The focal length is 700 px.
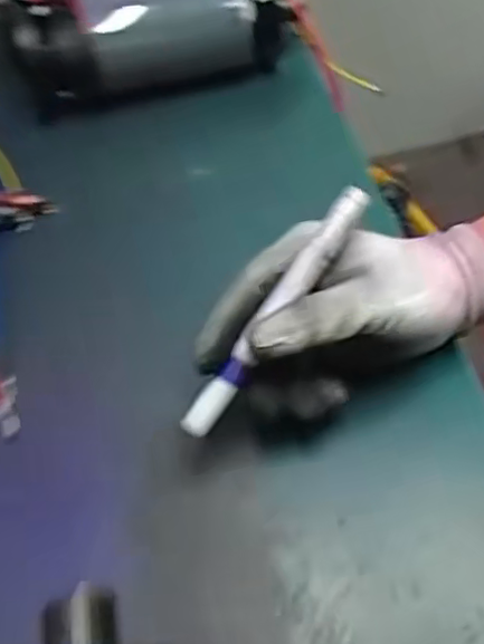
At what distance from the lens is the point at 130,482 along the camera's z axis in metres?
0.369

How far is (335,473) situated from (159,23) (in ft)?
1.261

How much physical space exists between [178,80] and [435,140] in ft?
3.831

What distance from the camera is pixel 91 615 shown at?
8.68 inches

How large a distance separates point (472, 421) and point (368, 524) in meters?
0.076

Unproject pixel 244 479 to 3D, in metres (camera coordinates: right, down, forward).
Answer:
(0.001, 0.081, 0.361)

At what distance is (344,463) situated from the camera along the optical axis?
357mm

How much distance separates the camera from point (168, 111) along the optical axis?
0.591 m

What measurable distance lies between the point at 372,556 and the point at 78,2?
1.470ft

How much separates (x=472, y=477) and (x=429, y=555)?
0.045 meters

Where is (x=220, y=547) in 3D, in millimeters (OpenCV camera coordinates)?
(-10, 110, 343)

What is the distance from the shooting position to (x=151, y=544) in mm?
346

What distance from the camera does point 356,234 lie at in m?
0.355

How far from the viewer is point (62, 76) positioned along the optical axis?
0.557 m

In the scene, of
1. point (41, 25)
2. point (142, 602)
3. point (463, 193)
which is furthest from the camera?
point (463, 193)

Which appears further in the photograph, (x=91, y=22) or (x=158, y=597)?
(x=91, y=22)

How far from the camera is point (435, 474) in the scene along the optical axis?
347mm

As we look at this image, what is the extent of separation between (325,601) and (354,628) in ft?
0.059

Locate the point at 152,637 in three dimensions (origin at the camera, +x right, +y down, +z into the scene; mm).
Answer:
(-40, 142, 317)

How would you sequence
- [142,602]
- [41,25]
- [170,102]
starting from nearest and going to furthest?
[142,602] → [41,25] → [170,102]

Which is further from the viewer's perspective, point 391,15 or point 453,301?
point 391,15

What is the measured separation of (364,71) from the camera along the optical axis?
673mm

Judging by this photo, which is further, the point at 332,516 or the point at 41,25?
the point at 41,25
